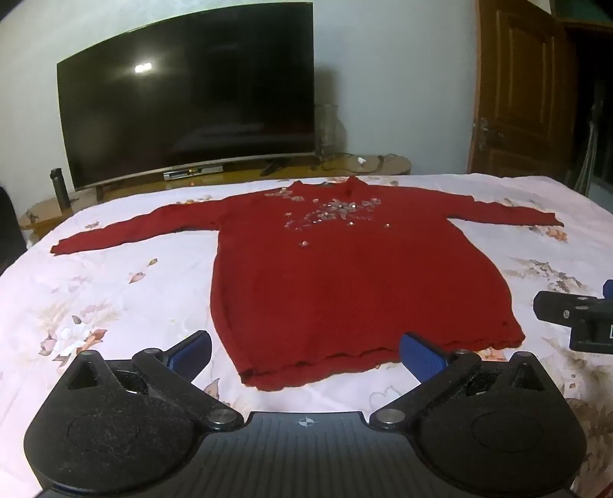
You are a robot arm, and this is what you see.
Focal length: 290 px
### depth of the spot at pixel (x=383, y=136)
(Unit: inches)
About 55.3 inches.

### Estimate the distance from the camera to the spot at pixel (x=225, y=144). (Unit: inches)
About 43.0 inches from the camera.

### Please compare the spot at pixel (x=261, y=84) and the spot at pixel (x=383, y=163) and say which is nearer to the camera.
The closer one is the spot at pixel (x=261, y=84).

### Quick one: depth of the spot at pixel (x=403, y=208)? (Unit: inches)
I'd say 22.5 inches.

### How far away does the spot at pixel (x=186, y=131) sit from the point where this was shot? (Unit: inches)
40.4 inches or so.

